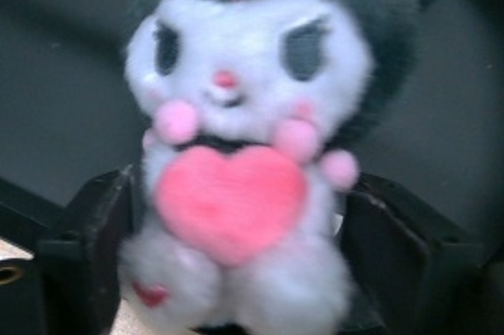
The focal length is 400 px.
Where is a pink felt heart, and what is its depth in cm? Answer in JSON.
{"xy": [230, 198], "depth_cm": 8.0}
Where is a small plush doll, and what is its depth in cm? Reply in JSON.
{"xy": [272, 46], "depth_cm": 8.5}
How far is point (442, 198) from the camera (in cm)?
12.9
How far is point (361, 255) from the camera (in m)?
0.086
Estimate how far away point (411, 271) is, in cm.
6.9
